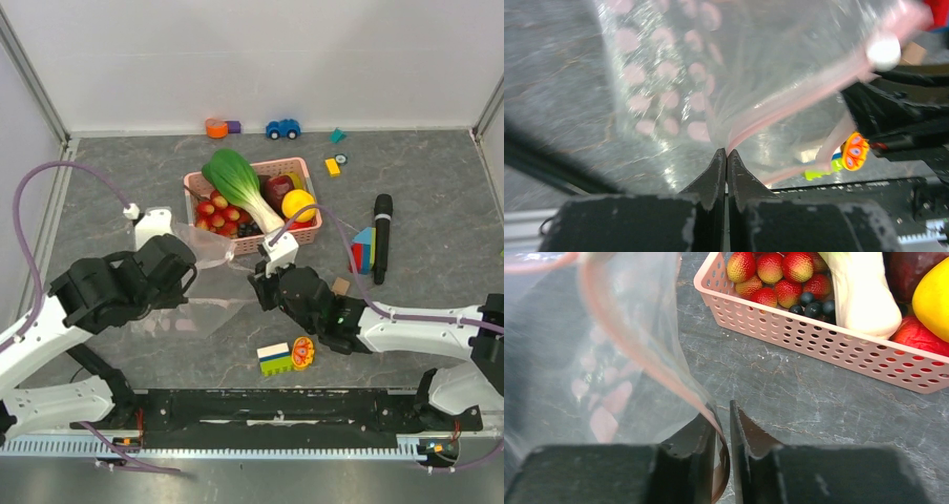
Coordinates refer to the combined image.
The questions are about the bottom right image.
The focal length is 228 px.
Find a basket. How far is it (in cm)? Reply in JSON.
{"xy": [818, 331], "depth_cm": 22.7}
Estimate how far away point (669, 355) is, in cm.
32.3
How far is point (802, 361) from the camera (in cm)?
28.9
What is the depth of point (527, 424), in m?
0.323
